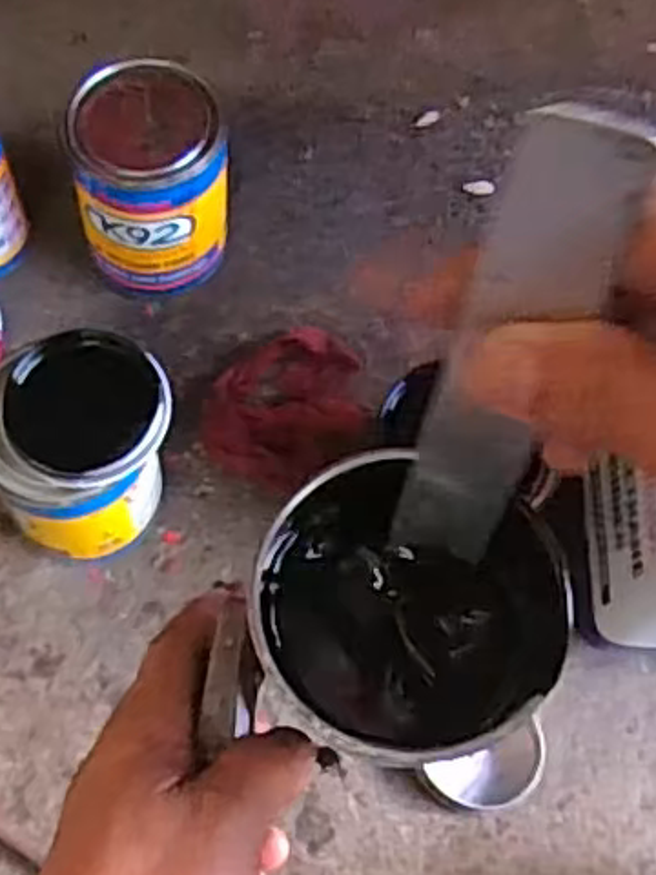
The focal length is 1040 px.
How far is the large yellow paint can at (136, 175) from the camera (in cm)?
73.6
